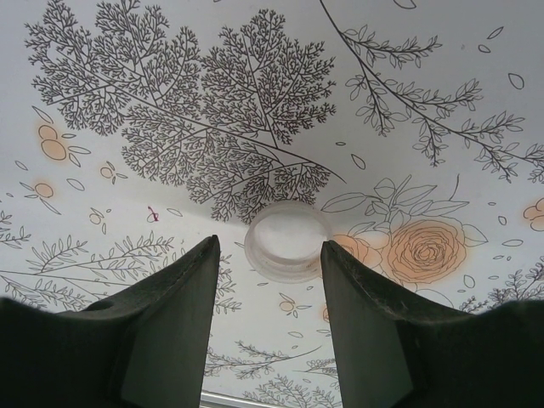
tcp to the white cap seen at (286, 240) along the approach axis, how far 0.010 m.
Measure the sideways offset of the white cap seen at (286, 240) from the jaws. Right: 0.008 m.
